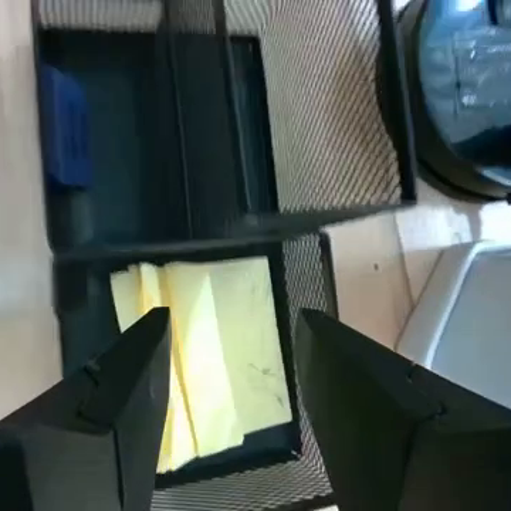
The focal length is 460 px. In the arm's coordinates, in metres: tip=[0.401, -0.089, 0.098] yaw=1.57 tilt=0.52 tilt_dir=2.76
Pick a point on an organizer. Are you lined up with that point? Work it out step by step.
Organizer: pixel (274, 139)
Going straight down, the gripper lands at: (174, 318)
Offset right in the image ≈ 0.050 m
Offset up in the image ≈ 0.087 m
Image right, in the arm's axes = (cos(yaw), sin(yaw)) = (cos(1.57), sin(1.57)) = (0.001, 1.000)
Image up, in the arm's axes = (-sin(yaw), cos(yaw)) = (-1.000, 0.001)
Move = offset right · image right + offset up · image up = 0.050 · (0.001, 1.000) + 0.087 · (-1.000, 0.001) = (-0.087, 0.050) m
New position = tip + move = (0.401, -0.089) + (-0.087, 0.050) = (0.314, -0.039) m
Distance to move = √((-0.087)² + 0.050²) = 0.100 m
Lined up (within 0.02 m)? 0.100 ≥ 0.02, so no
